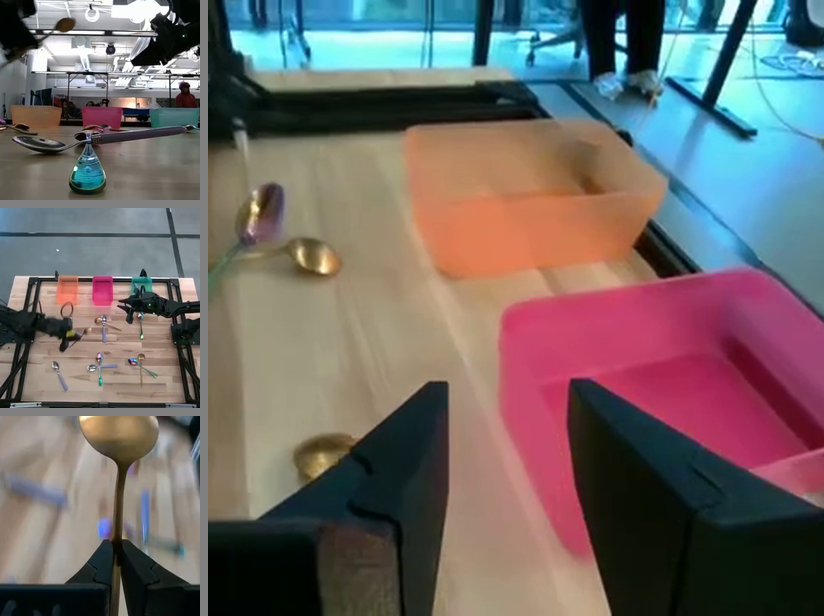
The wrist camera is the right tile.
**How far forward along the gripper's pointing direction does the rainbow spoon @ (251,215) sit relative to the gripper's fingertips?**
0.33 m.

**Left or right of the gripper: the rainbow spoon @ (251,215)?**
Left.

